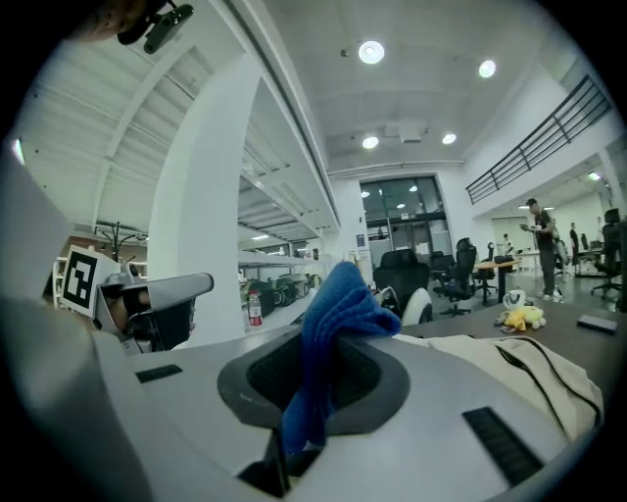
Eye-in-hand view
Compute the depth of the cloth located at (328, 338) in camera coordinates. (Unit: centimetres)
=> approx. 8.1 cm
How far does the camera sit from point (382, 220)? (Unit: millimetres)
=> approx. 5445 mm
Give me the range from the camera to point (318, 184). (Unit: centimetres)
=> approx. 228.6 cm
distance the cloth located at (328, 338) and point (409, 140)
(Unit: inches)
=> approx. 227.5 in
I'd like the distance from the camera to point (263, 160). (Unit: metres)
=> approx. 1.831 m
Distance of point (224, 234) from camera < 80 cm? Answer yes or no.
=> yes
